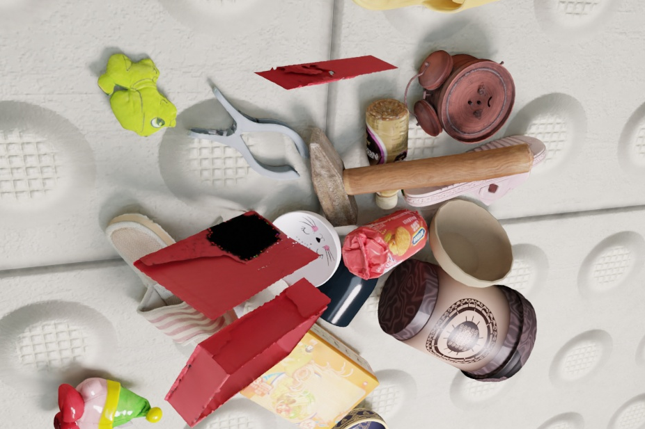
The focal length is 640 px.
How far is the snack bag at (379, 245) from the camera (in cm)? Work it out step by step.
Opposite edges: (344, 265), (423, 218)
Real size ≈ 13.7 cm
Size in pixels = √((423 - 344)² + (265 - 218)²) = 92 px
Distance from the camera = focal length × real size / size in pixels = 640 × 13.7 / 92 = 95.3 cm
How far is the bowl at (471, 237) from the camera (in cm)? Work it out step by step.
Opposite edges: (471, 201), (471, 287)
Real size ≈ 13.6 cm
Size in pixels = 287 - 201 = 86 px
Distance from the camera = focal length × real size / size in pixels = 640 × 13.6 / 86 = 101.2 cm
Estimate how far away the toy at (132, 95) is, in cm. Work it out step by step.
Opposite edges: (116, 53), (154, 133)
Real size ≈ 10.5 cm
Size in pixels = √((154 - 116)² + (133 - 53)²) = 89 px
Distance from the camera = focal length × real size / size in pixels = 640 × 10.5 / 89 = 75.5 cm
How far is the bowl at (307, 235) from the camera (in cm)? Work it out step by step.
Opposite edges: (314, 212), (314, 286)
Real size ≈ 10.7 cm
Size in pixels = 286 - 212 = 74 px
Distance from the camera = focal length × real size / size in pixels = 640 × 10.7 / 74 = 92.5 cm
